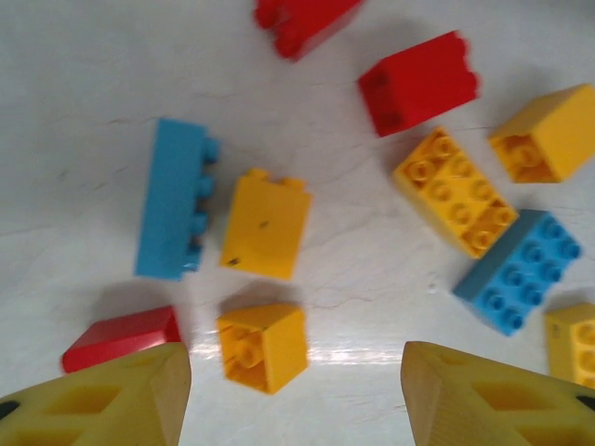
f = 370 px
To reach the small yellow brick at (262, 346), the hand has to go left.
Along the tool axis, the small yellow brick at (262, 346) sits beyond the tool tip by 2.2 inches.
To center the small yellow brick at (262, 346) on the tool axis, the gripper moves 0.5 inches left and 1.9 inches down.
